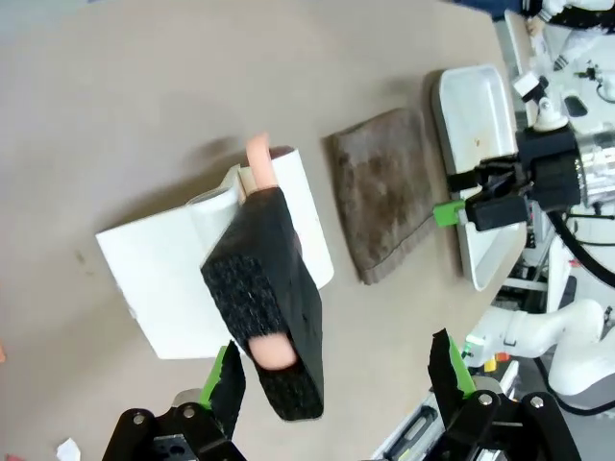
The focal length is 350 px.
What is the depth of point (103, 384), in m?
0.21
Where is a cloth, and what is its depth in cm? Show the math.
Position in the image: (382, 191)
Edges: (373, 118), (395, 267)
Span in pixels = √((395 − 373)² + (267 − 118)²) = 151 px
True span ≈ 16.9 cm
Distance from the camera = focal length × true span / span in pixels = 350 × 16.9 / 151 = 39.2 cm
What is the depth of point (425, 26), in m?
0.43
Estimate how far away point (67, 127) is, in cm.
18.3
